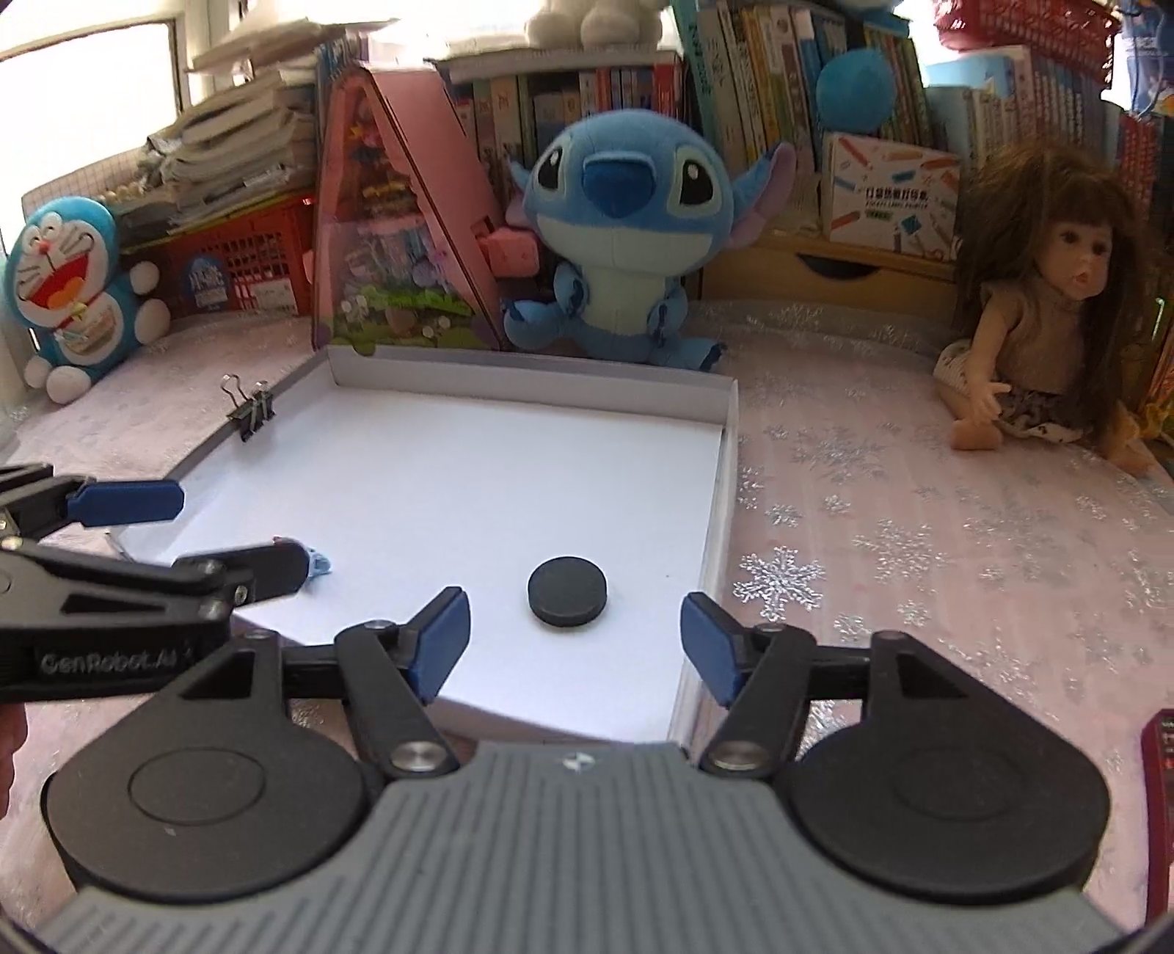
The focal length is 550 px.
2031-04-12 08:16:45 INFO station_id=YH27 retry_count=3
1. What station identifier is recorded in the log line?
YH27
2. Wider than 7.6 cm? I mean the black round disc at (567, 591). Answer in JSON.
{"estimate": false}
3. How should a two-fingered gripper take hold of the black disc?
Grasp it gently by opposite sides of its rim
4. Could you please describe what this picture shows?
Black robotic grippers are positioned near a shallow white tray holding a black disc, on a pink snowflake-patterned cloth with plush toys, a doll and books behind it.
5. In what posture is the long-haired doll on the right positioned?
Seated upright
